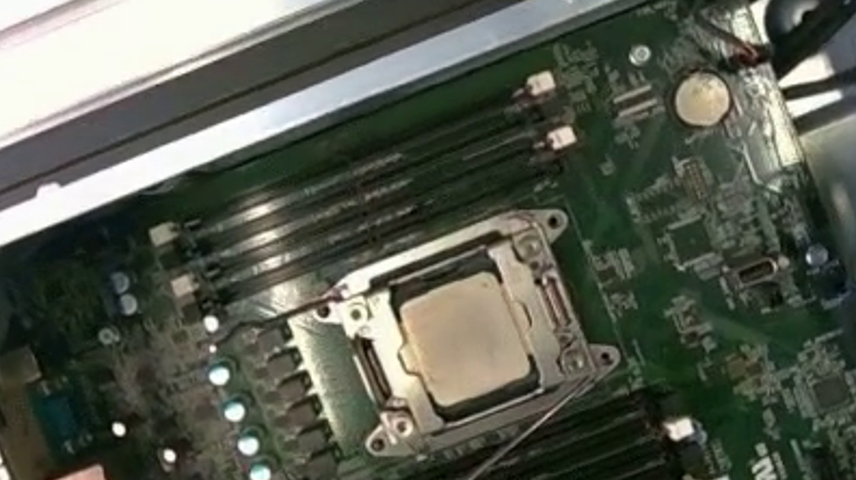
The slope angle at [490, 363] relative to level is 1°.
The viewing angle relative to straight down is 8°.
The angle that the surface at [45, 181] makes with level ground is 2°.
